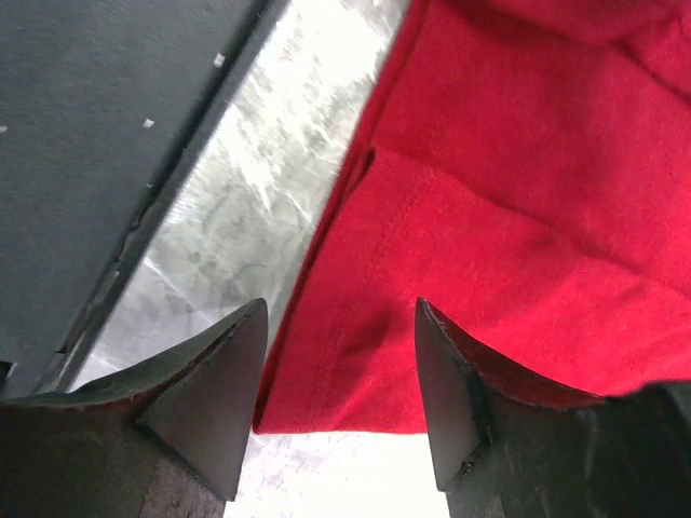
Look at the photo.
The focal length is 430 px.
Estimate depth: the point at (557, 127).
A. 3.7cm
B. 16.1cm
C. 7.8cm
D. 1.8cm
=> B
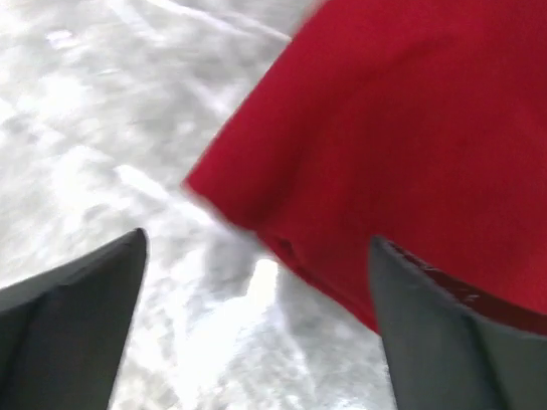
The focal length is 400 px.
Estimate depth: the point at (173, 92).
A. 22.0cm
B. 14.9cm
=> A
